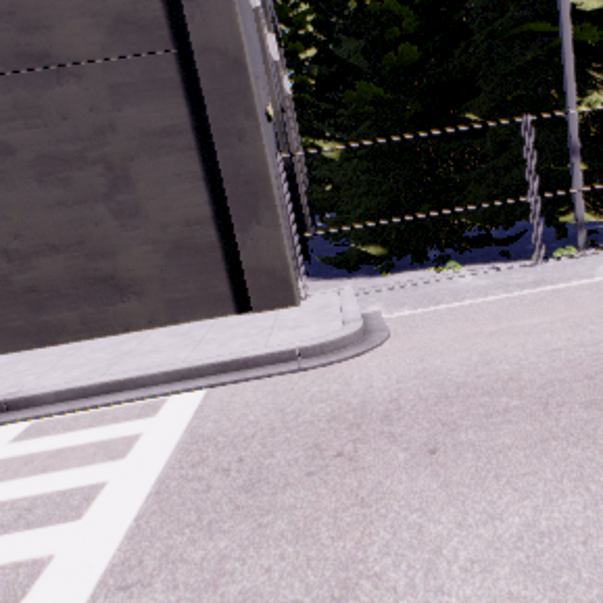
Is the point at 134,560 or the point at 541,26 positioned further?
the point at 541,26

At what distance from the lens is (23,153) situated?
45.3 ft

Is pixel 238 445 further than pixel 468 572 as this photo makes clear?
Yes

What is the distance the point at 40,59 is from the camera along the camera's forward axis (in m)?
13.5

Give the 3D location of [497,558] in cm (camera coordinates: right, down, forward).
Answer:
(130, 171, 411)

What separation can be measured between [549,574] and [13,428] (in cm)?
806

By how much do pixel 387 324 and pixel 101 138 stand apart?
6391mm

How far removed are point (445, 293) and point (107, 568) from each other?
9345 mm

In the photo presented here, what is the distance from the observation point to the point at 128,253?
14029 mm

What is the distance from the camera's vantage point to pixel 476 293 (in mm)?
12725

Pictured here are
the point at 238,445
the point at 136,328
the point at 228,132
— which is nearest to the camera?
the point at 238,445

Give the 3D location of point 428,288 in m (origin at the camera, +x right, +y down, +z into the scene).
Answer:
(2.74, -0.21, 13.92)

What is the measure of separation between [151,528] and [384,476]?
202 centimetres

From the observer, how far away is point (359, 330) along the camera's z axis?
35.1 feet

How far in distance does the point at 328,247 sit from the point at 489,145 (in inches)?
448

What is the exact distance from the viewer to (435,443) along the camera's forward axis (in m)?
6.20

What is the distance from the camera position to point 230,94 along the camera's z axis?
13240mm

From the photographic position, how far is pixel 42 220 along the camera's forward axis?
14.0m

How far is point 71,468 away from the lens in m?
7.68

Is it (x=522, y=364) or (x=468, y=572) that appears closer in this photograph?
(x=468, y=572)

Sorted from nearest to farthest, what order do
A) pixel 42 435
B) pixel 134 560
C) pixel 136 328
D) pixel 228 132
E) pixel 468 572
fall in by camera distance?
1. pixel 468 572
2. pixel 134 560
3. pixel 42 435
4. pixel 228 132
5. pixel 136 328

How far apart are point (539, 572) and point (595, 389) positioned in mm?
3393

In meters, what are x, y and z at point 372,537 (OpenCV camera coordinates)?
(0.53, 1.76, 4.75)
